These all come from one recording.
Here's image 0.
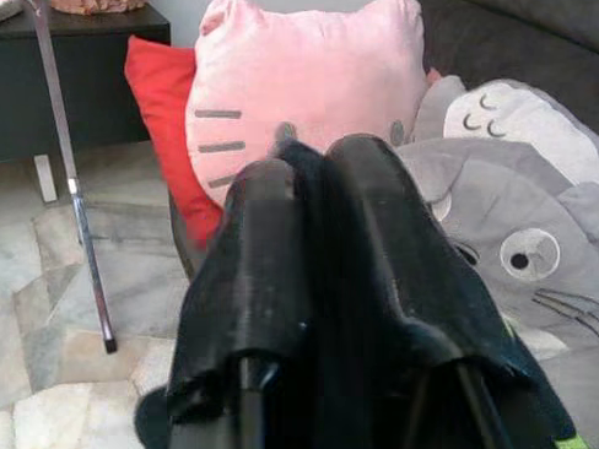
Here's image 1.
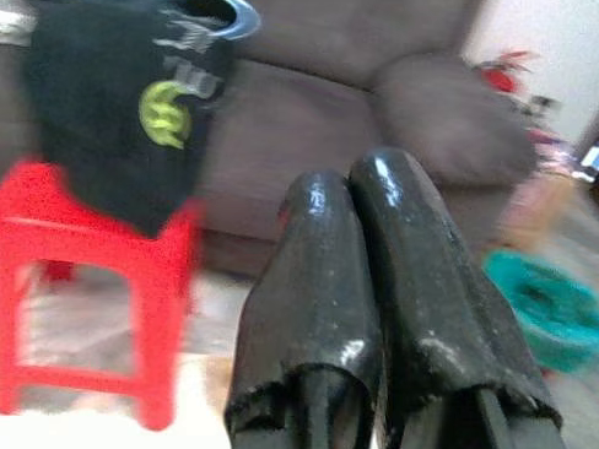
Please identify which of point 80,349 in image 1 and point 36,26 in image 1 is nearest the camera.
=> point 36,26 in image 1
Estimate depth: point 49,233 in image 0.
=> 1.423 m
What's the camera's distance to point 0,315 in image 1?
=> 0.755 m
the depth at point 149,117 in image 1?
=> 0.531 m
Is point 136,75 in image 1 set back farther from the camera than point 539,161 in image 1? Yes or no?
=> no
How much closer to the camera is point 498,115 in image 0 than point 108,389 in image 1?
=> 0.163 m
